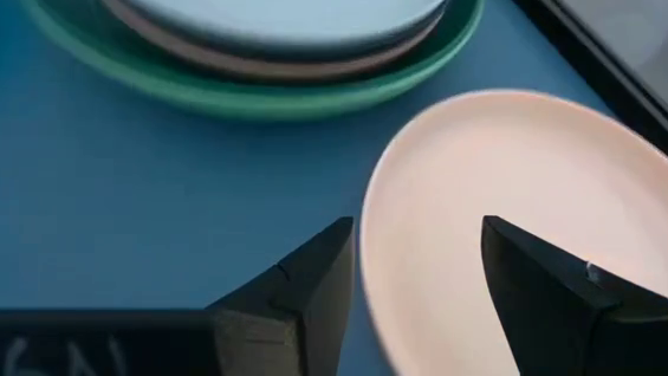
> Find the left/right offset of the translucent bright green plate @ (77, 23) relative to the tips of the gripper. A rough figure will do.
Best guess: 14 cm to the left.
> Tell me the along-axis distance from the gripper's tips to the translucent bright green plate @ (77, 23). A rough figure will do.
About 8 cm, forward only.
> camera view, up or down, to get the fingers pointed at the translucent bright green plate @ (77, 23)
Go up.
